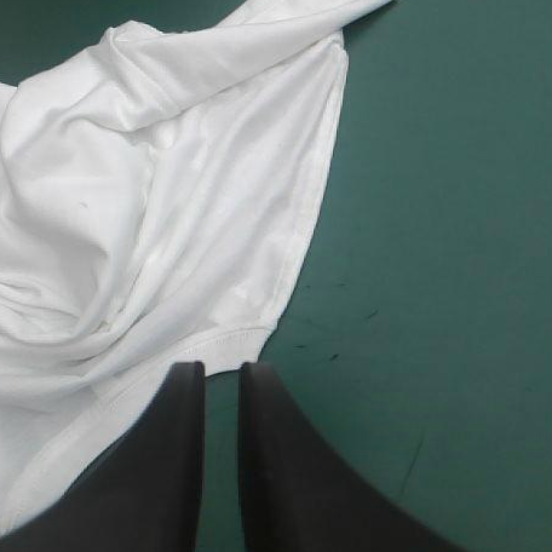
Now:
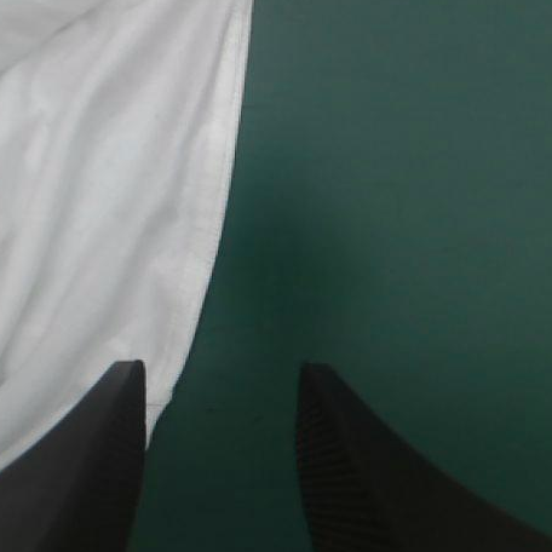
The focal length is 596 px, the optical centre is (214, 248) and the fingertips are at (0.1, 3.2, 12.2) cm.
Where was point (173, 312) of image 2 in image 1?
[281, 267]
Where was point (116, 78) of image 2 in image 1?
[256, 119]
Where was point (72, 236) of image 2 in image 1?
[214, 216]
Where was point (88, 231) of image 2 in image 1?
[226, 213]
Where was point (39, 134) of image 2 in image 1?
[202, 151]
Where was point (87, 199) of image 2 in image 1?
[229, 191]
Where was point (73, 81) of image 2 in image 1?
[228, 119]
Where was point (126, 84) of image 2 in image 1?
[262, 123]
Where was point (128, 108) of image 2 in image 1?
[262, 138]
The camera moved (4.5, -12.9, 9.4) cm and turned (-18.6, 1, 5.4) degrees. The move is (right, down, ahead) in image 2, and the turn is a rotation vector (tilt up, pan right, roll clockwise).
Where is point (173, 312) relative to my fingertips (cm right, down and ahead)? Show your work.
Match in image 1: (281, 267)
Lens distortion: small
Corrected for the turn = (281, 267) rotated by (18.6, -1, -5.4) degrees = (265, 62)
Disparity in y = 62 − 312 = -250 px
Pixels from centre = 62 − 248 = -186 px
Depth = (focal length × move down − pixels from centre × move ahead) ÷ disparity = (596 × (-12.9) − (-186) × 9.4) ÷ (-250) = (-7688.4 − (-1748.4)) ÷ (-250) = -5940 ÷ (-250) = 23.8 cm
Right of the camera = (x − centre x) × depth ÷ focal length = (173 − 214) × 23.8 ÷ 596 = -1.6 cm
Down from the camera = (y − centre y) × depth ÷ focal length = (312 − 248) × 23.8 ÷ 596 = 2.6 cm
Offset = (right, down, depth) − fingertips = (-1.6, 2.6, 23.8) − (0.1, 3.2, 12.2) = (-1.7, -0.6, 11.6) cm
Would the fingertips close on that exact spot? no
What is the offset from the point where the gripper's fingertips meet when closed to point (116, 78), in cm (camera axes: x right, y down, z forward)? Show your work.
Match in image 1: (256, 119)
Lens distortion: small
Corrected for the turn = (256, 119) rotated by (18.6, -1, -5.4) degrees = (227, -111)
Disparity in y = -111 − 78 = -189 px
Pixels from centre = -111 − 248 = -359 px
Depth = (focal length × move down − pixels from centre × move ahead) ÷ disparity = (596 × (-12.9) − (-359) × 9.4) ÷ (-189) = (-7688.4 − (-3374.6)) ÷ (-189) = -4313.8 ÷ (-189) = 22.8 cm
Right of the camera = (x − centre x) × depth ÷ focal length = (116 − 214) × 22.8 ÷ 596 = -3.7 cm
Down from the camera = (y − centre y) × depth ÷ focal length = (78 − 248) × 22.8 ÷ 596 = -6.5 cm
Offset = (right, down, depth) − fingertips = (-3.7, -6.5, 22.8) − (0.1, 3.2, 12.2) = (-3.8, -9.7, 10.6) cm
Would the fingertips close on that exact spot? no
